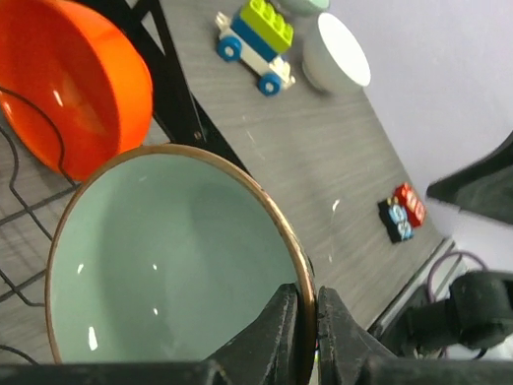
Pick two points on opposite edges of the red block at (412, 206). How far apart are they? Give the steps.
True span: about 7.3 cm
Opposite edges: (399, 185), (422, 222)
Span in pixels = sqrt((422 - 399)^2 + (222 - 185)^2) = 44 px
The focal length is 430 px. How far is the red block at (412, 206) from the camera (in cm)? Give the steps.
Distance = focal length * true span / span in pixels = 430 * 7.3 / 44 = 71.3 cm
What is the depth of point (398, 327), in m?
0.558
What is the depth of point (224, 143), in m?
0.349
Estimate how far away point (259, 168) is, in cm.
48.0
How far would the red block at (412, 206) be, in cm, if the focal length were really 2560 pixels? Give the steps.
Distance = focal length * true span / span in pixels = 2560 * 7.3 / 44 = 424.7 cm
